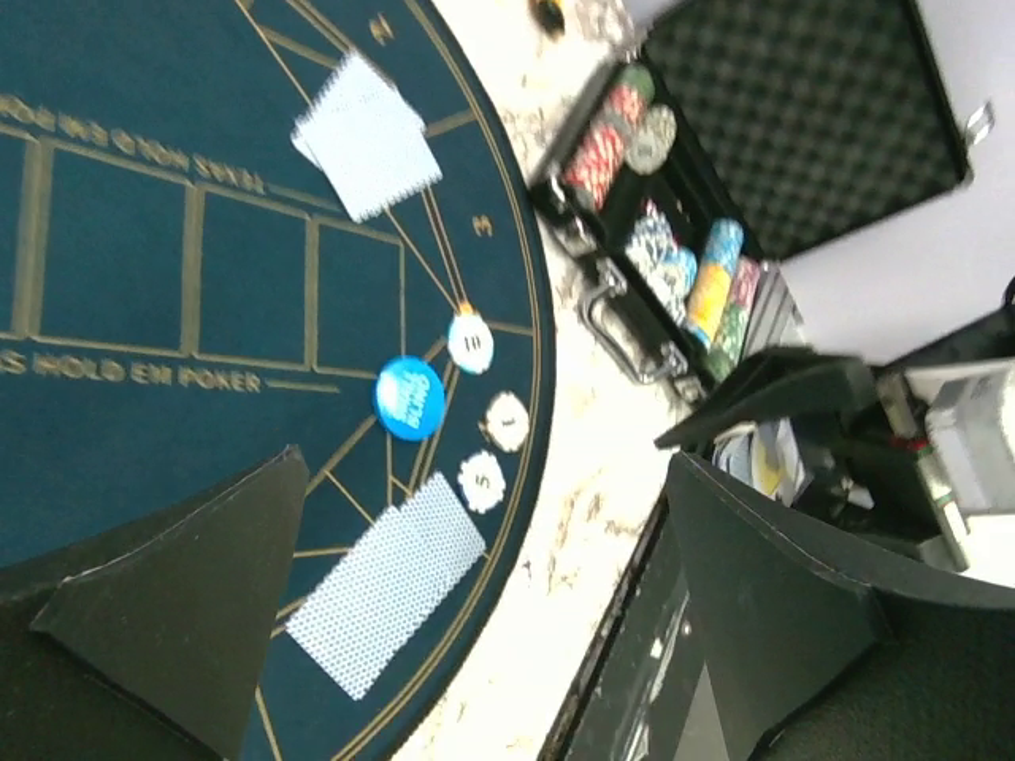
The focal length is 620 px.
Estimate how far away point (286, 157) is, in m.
0.347
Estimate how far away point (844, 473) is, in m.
0.338
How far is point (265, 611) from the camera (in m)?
0.125
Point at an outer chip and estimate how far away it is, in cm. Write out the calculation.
Pixel: (481, 476)
Edge pixels: (471, 455), (492, 508)
Apparent size = √((492 - 471)² + (508 - 455)²) = 57 px
Actual size ≈ 3.9 cm
Depth = focal length · actual size / apparent size = 620 · 3.9 / 57 = 42.4 cm
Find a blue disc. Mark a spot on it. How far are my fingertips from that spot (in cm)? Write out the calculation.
Where the fingertips would meet: pixel (484, 467), depth ≈ 14.9 cm
Blue disc: pixel (406, 389), depth ≈ 37.7 cm
Ahead = object depth - fingertip depth = 37.7 - 14.9 = 22.8 cm
Right of the fingertips ≈ -5.7 cm
Down from the fingertips ≈ -1.8 cm
Distance = √(ahead² + right² + down²) = √(22.8² + (-5.7)² + (-1.8)²) = 23.6 cm
